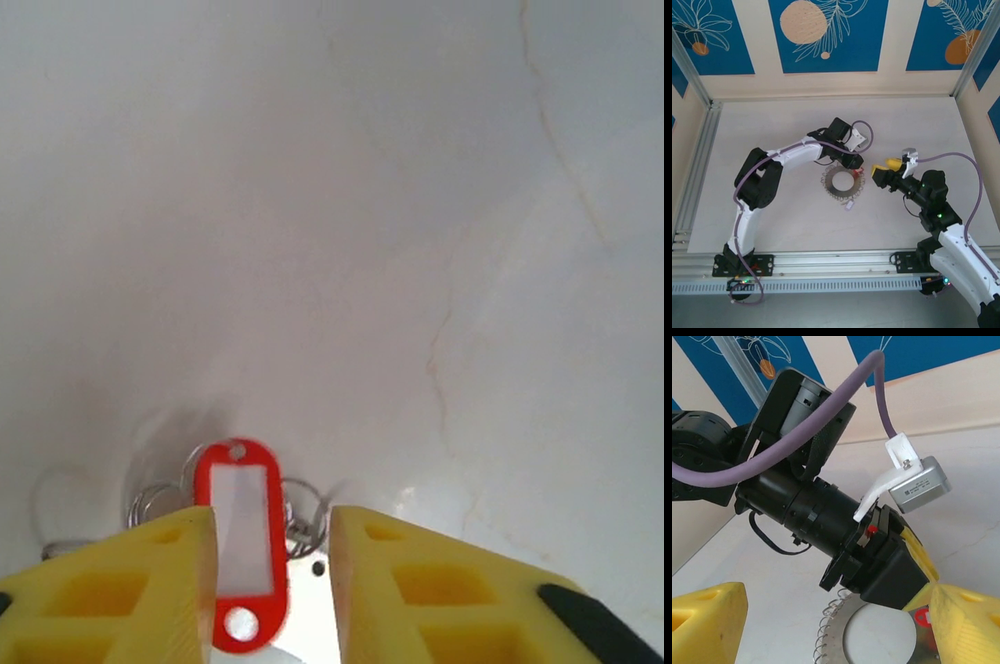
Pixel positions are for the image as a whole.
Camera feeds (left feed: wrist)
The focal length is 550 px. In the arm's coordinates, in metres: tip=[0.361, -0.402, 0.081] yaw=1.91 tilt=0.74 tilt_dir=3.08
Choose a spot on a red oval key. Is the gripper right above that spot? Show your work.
Red oval key: pixel (235, 454)
Where the gripper would land: (222, 514)
Error right in the image: about 0.004 m
Error up in the image: about 0.014 m
Image right, in the arm's axes = (cos(yaw), sin(yaw)) = (cos(1.91), sin(1.91)) = (-0.333, 0.943)
Image up, in the arm's axes = (-sin(yaw), cos(yaw)) = (-0.943, -0.333)
Move = error right * image right + error up * image up = 0.004 * (-0.333, 0.943) + 0.014 * (-0.943, -0.333) = (-0.015, -0.001) m
Goal = tip + move = (0.361, -0.402) + (-0.015, -0.001) = (0.346, -0.403) m
Distance to move = sqrt((-0.015)^2 + (-0.001)^2) = 0.015 m
Lined up (within 0.02 m)? 0.015 < 0.02, so yes
